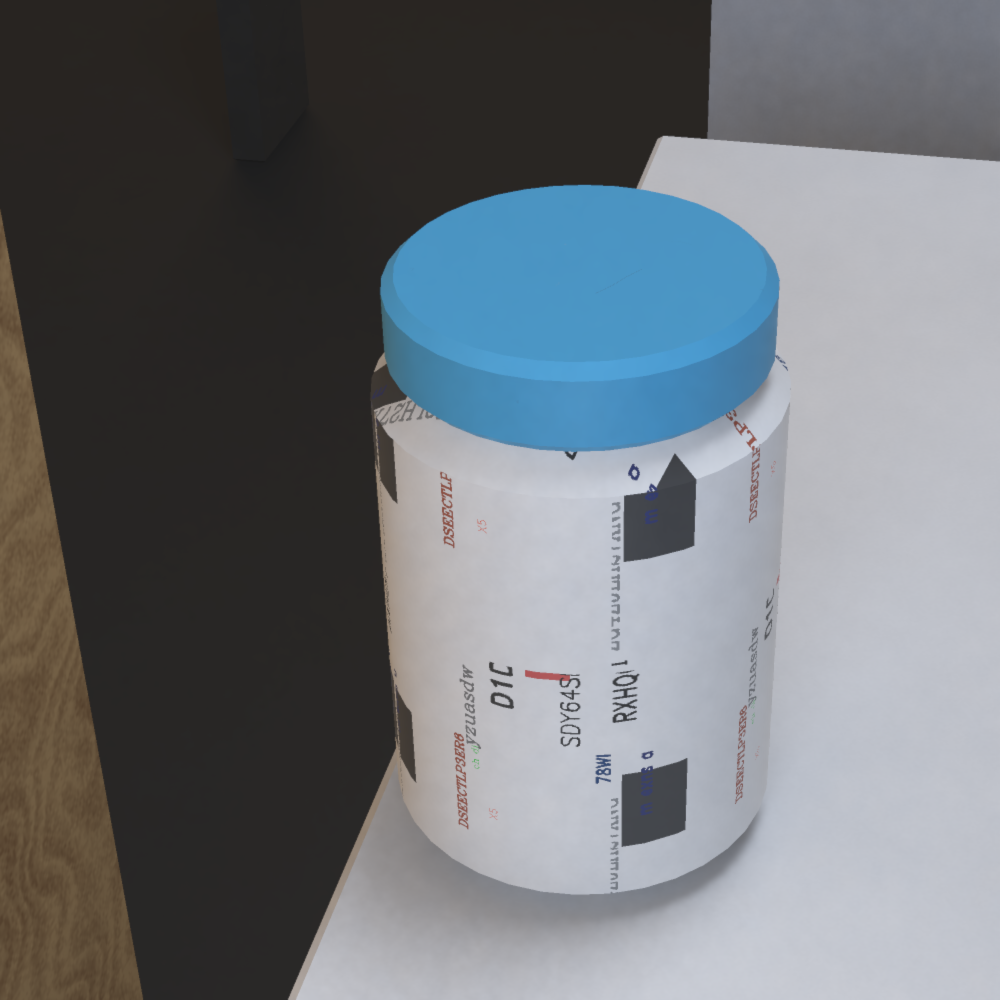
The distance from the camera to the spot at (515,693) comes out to 13 inches.
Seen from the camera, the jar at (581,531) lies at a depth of 12 inches.
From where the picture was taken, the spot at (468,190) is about 96 inches away.
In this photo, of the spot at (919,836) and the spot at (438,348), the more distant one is the spot at (919,836).
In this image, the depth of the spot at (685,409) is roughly 12 inches.
